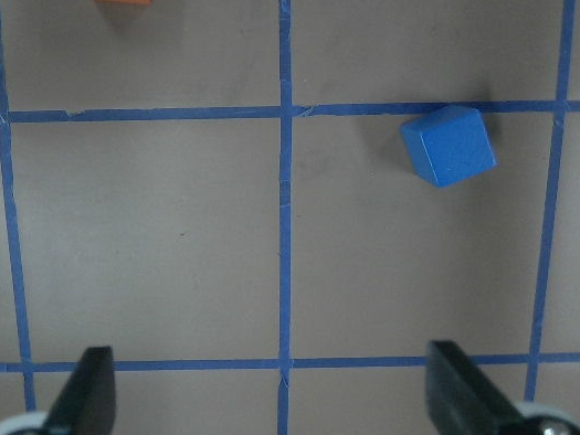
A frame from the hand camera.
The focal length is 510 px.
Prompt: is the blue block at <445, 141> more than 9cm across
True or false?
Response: false

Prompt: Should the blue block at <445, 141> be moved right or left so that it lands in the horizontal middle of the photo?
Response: left

